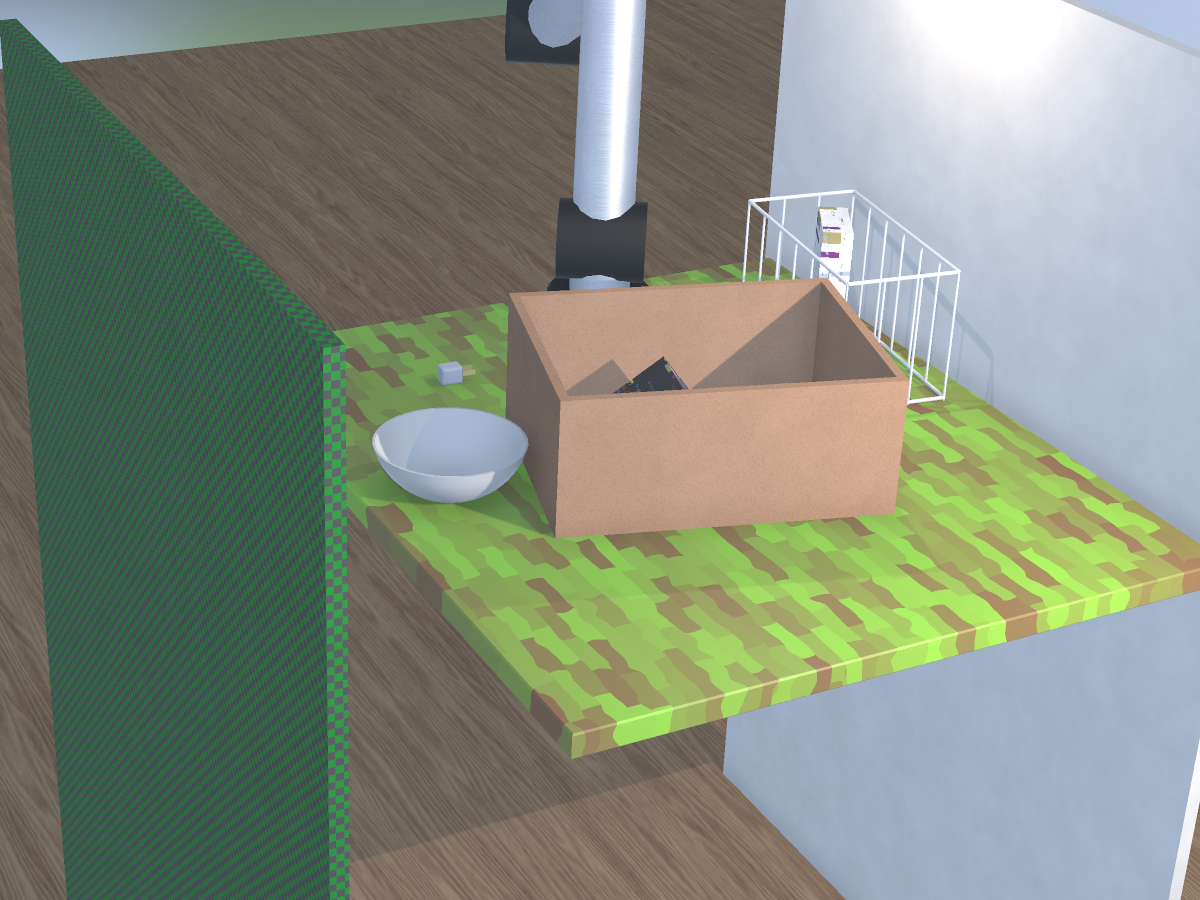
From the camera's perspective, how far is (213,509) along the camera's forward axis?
7.372ft

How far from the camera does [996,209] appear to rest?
9.302 ft

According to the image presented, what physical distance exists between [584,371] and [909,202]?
52.0 cm

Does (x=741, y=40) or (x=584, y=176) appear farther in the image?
(x=741, y=40)

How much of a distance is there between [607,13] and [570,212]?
0.874 ft

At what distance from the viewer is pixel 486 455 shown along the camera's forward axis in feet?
8.837

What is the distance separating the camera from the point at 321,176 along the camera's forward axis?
20.201 ft

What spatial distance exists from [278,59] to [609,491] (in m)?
4.783

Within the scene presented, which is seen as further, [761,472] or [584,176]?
[584,176]

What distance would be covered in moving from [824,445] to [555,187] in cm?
366.4

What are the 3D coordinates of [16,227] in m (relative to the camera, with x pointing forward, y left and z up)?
(2.767, 0.705, 0.269)

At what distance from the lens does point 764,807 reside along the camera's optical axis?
3.650m

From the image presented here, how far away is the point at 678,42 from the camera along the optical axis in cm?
739.6

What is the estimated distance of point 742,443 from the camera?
8.389ft

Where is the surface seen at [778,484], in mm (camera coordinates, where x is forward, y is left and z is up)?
(2592, -202, -39)

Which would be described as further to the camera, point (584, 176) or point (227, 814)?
point (584, 176)

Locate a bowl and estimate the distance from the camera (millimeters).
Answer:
(450, 452), 2704 millimeters

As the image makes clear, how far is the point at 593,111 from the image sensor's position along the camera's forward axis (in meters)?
2.999
